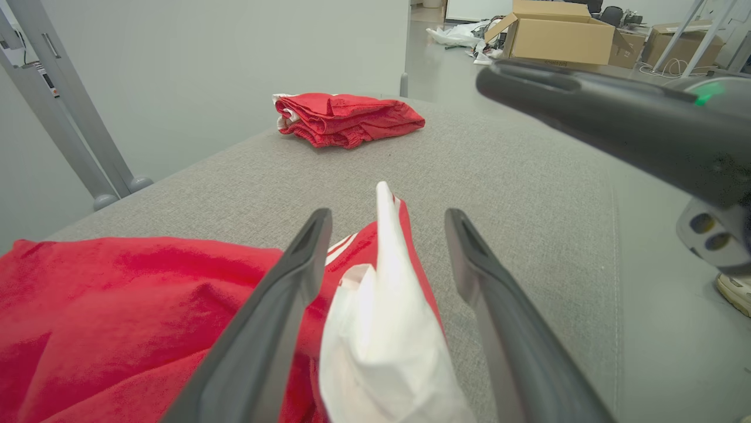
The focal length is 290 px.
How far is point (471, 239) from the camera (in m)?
0.088
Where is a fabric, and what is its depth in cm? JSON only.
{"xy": [494, 165], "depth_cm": 36.0}
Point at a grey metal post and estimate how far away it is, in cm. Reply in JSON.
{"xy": [100, 194], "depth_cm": 50.3}
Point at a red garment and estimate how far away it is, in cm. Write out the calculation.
Position in the image: (345, 119)
Endpoints: (348, 148), (350, 95)
Size in the image = √((350 - 348)² + (148 - 95)²) = 53 px
Real size ≈ 6.4 cm
Depth = focal length × real size / size in the image = 290 × 6.4 / 53 = 35.0 cm
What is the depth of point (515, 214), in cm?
28.8
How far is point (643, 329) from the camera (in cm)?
21.4
